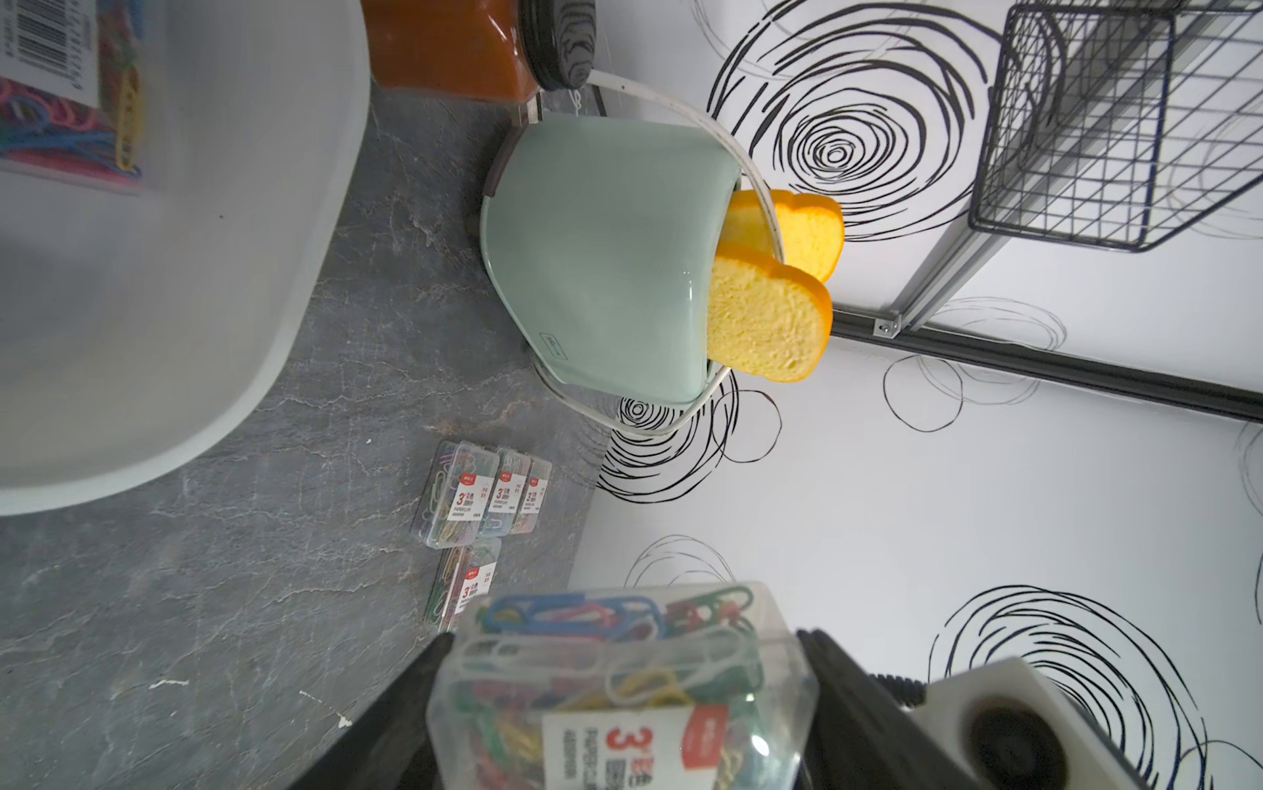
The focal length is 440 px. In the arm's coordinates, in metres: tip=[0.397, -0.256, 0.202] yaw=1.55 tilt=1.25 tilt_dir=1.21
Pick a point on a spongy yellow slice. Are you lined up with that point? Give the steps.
Spongy yellow slice: pixel (769, 324)
Spot straight below the gripper: (60, 419)
Gap right in the image ≈ 0.228 m
Gap up in the image ≈ -0.073 m, after correcting for the viewing angle (in raw pixels, the point is above the landing spot)
Image right, in the arm's axes = (cos(yaw), sin(yaw)) = (cos(1.55), sin(1.55)) = (0.021, 1.000)
Image up, in the arm's axes = (-sin(yaw), cos(yaw)) = (-1.000, 0.021)
Move = gap right × image right + gap up × image up = 0.228 × (0.021, 1.000) + (-0.073) × (-1.000, 0.021) = (0.078, 0.226) m
Target = tip + move = (0.397, -0.256) + (0.078, 0.226) = (0.475, -0.030) m
Length of the move = √(0.078² + 0.226²) = 0.239 m
Lined up (within 0.02 m)? 0.239 ≥ 0.02, so no
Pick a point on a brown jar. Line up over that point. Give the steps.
Brown jar: pixel (493, 51)
Spot straight below the gripper: (60, 419)
Gap right in the image ≈ 0.157 m
Gap up in the image ≈ 0.070 m
Image right, in the arm's axes = (cos(yaw), sin(yaw)) = (cos(1.55), sin(1.55)) = (0.021, 1.000)
Image up, in the arm's axes = (-sin(yaw), cos(yaw)) = (-1.000, 0.021)
Move = gap right × image right + gap up × image up = 0.157 × (0.021, 1.000) + 0.070 × (-1.000, 0.021) = (-0.067, 0.158) m
Target = tip + move = (0.397, -0.256) + (-0.067, 0.158) = (0.330, -0.098) m
Length of the move = √((-0.067)² + 0.158²) = 0.172 m
Lined up to begin with (within 0.02 m)? 0.172 ≥ 0.02, so no
